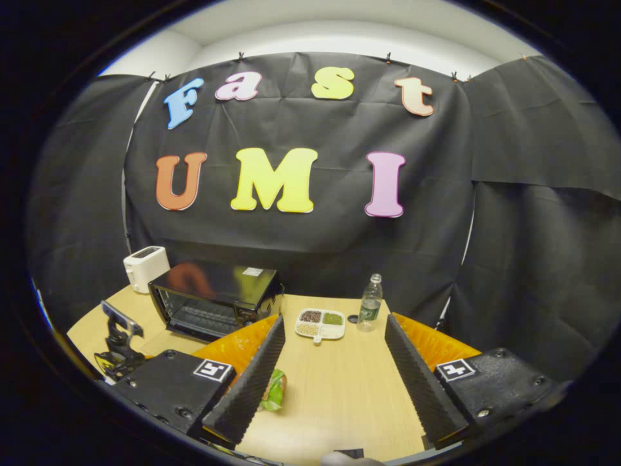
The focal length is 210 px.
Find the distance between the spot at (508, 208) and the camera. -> 492 mm
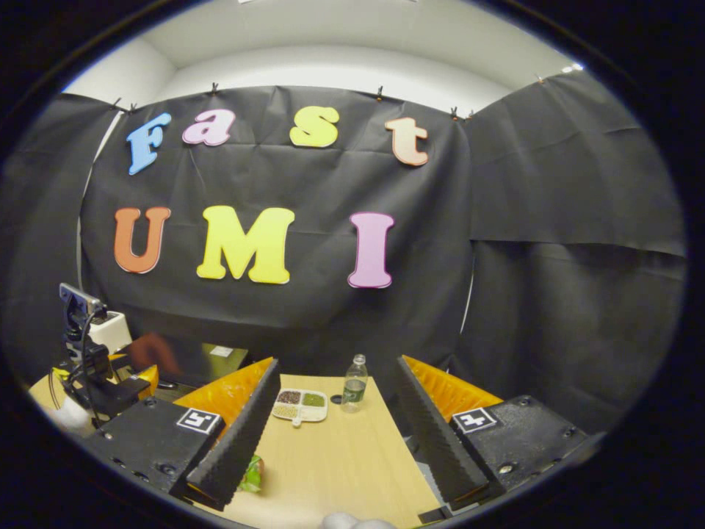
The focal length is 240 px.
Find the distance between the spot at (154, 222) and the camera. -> 671 mm
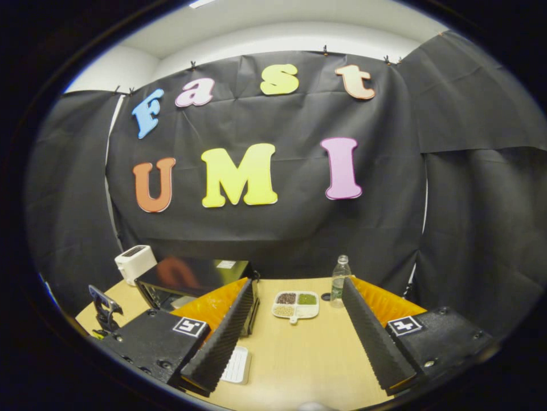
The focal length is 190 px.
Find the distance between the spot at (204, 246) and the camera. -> 814 mm
